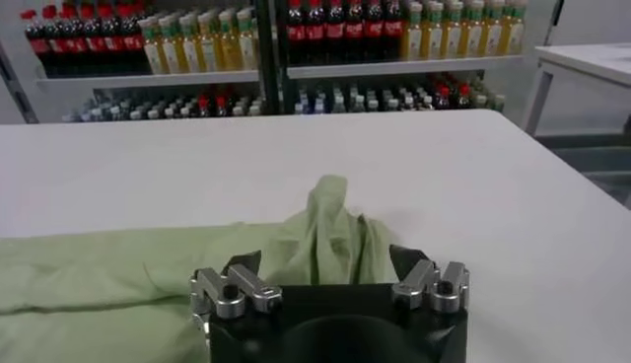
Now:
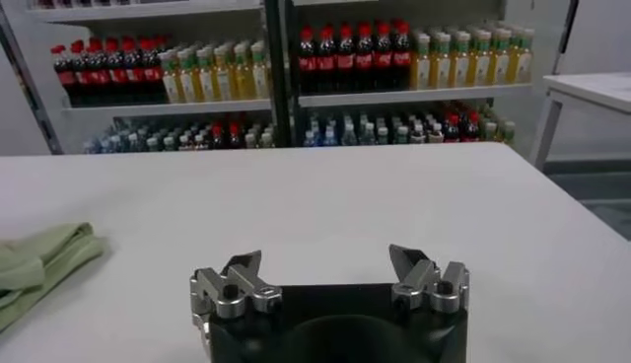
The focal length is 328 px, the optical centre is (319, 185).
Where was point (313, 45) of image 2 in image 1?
[301, 13]
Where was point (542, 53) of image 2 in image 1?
[534, 24]
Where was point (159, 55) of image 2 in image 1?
[139, 23]
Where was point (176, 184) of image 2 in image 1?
[162, 153]
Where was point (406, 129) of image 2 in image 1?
[397, 102]
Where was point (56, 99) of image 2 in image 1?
[30, 69]
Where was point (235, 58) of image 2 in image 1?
[220, 26]
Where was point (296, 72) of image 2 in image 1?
[284, 42]
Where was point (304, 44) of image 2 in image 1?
[292, 12]
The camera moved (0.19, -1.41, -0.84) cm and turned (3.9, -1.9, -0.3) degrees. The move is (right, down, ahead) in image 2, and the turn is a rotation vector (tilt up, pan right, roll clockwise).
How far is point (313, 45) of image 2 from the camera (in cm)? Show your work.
In image 1: (301, 13)
Lens distortion: small
Without the rotation = (301, 13) rotated by (-3.9, 1.9, 0.3) degrees = (313, 41)
Disparity in y = 41 - 45 = -4 px, too small to triangulate
Estimated depth ≈ 121.3 cm
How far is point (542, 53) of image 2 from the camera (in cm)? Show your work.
In image 1: (534, 24)
Lens distortion: small
Without the rotation = (534, 24) rotated by (-3.9, 1.9, 0.3) degrees = (544, 49)
Disparity in y = 49 - 53 = -4 px, too small to triangulate
Estimated depth ≈ 115.2 cm
